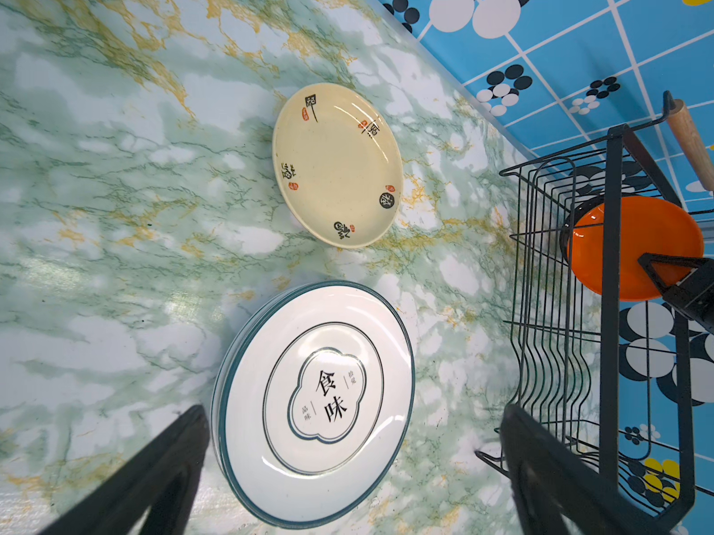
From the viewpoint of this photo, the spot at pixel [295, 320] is 24.7 cm away.
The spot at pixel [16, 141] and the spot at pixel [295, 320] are 21.1 cm apart.
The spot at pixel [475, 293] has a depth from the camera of 44.3 cm.
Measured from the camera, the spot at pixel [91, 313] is 19.9 cm away.
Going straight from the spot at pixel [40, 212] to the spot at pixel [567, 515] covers 28.7 cm.
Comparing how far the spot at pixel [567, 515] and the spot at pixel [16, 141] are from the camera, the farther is the spot at pixel [16, 141].
